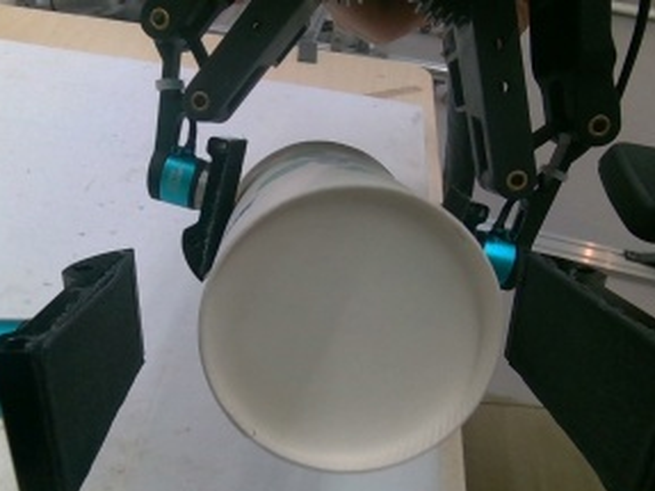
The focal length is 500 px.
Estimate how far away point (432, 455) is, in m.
0.241
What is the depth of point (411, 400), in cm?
10.0
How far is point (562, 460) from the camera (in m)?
0.329
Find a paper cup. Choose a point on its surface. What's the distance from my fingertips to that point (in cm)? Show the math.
Where the fingertips would meet: pixel (323, 306), depth ≈ 11.4 cm
Paper cup: pixel (352, 302), depth ≈ 8.8 cm
Ahead = object depth − fingertip depth = 8.8 − 11.4 = -2.6 cm
Right of the fingertips ≈ 0.3 cm
Down from the fingertips ≈ -0.2 cm
Distance = √(ahead² + right² + down²) = √((-2.6)² + 0.3² + (-0.2)²) = 2.6 cm
